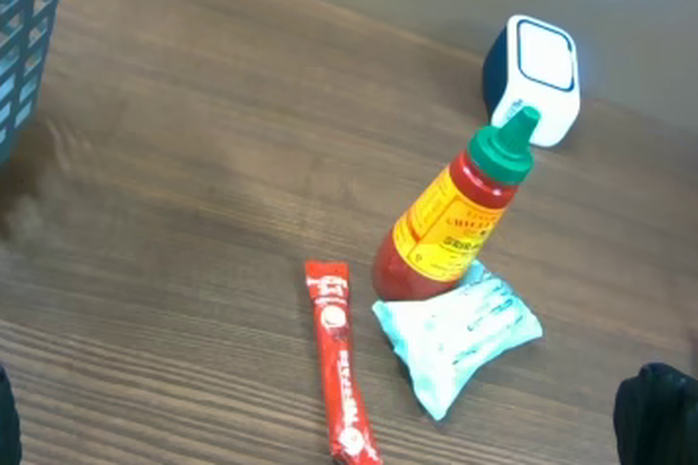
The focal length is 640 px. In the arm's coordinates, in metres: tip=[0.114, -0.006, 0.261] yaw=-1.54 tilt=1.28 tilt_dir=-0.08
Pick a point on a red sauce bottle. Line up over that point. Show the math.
Red sauce bottle: pixel (432, 245)
Spot straight below the gripper: below the image
Offset right in the image ≈ 0.155 m
Offset up in the image ≈ 0.235 m
Image right, in the arm's axes = (cos(yaw), sin(yaw)) = (cos(-1.54), sin(-1.54)) = (0.031, -1.000)
Image up, in the arm's axes = (-sin(yaw), cos(yaw)) = (1.000, 0.031)
Move = offset right * image right + offset up * image up = 0.155 * (0.031, -1.000) + 0.235 * (1.000, 0.031) = (0.240, -0.148) m
New position = tip + move = (0.114, -0.006) + (0.240, -0.148) = (0.354, -0.154) m
Distance to move = sqrt(0.240^2 + (-0.148)^2) = 0.282 m
Lined up before moving (within 0.02 m)? 0.282 >= 0.02, so no
